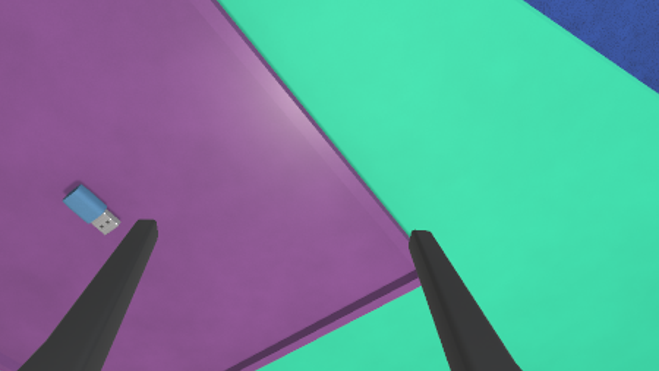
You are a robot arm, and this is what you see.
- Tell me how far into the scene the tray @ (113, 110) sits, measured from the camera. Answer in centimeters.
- The camera is 21.8 centimeters from the tray @ (113, 110).
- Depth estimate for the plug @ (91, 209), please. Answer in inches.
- It's roughly 9.3 inches from the lens.
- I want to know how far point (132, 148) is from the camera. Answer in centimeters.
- Roughly 23.0 centimeters.
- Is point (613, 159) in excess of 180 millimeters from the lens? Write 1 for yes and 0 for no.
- 1
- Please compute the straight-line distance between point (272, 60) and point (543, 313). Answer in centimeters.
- Somewhere around 25.6 centimeters.
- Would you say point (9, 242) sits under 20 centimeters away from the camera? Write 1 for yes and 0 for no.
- 0
